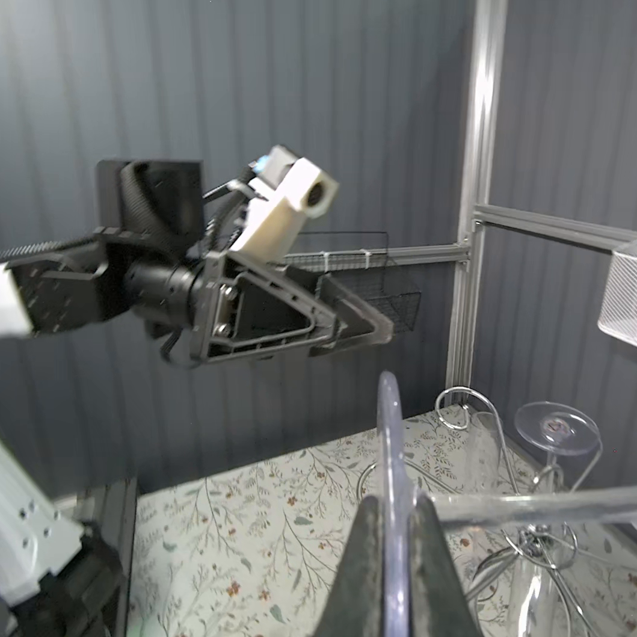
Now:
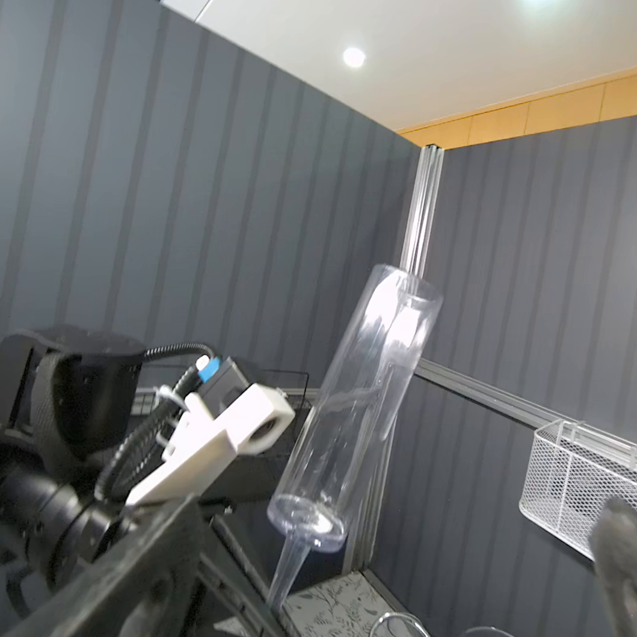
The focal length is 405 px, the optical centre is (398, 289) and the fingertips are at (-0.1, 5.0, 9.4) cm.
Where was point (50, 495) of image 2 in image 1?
[169, 276]
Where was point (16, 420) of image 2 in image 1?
[126, 225]
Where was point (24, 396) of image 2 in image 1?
[124, 206]
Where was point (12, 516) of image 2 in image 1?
[150, 294]
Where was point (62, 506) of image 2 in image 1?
[180, 280]
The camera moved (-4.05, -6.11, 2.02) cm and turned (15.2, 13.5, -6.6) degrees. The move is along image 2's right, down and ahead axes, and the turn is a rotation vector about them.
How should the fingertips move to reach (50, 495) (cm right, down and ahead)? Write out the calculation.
Same point in image 1: (169, 276)
Lens distortion: small, but non-square pixels can throw off triangulation
Depth by eye ~ 23.1 cm
Right of the camera ~ -19.9 cm
Down from the camera ~ 11.1 cm
Offset = (right, down, depth) - fingertips = (-19.9, 11.1, 23.1) - (-0.1, 5.0, 9.4) = (-19.8, 6.1, 13.7) cm
If I closed now, would that point be between the fingertips? no
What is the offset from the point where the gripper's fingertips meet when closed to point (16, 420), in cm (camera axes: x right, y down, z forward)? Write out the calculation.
Same point in image 1: (126, 225)
Lens distortion: small, but non-square pixels can throw off triangulation
Depth by eye ~ 24.0 cm
Right of the camera ~ -22.7 cm
Down from the camera ~ 7.3 cm
Offset = (right, down, depth) - fingertips = (-22.7, 7.3, 24.0) - (-0.1, 5.0, 9.4) = (-22.6, 2.3, 14.6) cm
If I closed now, would that point be between the fingertips? no
